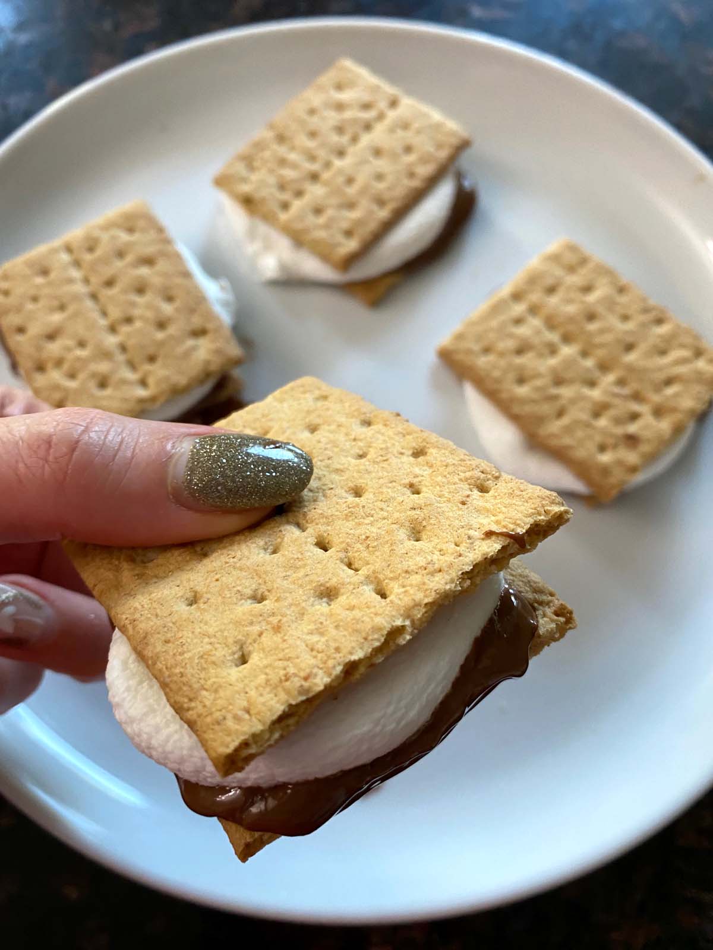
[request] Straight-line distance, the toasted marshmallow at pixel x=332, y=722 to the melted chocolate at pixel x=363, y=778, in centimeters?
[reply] Straight line: 1.4 cm.
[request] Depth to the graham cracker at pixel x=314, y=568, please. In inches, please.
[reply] It's 6.1 in away.
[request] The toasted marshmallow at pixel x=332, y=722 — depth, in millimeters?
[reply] Roughly 155 mm from the viewpoint.
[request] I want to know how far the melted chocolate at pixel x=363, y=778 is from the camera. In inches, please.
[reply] About 6.4 in from the camera.
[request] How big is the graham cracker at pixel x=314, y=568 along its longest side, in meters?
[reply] It measures roughly 0.059 m.
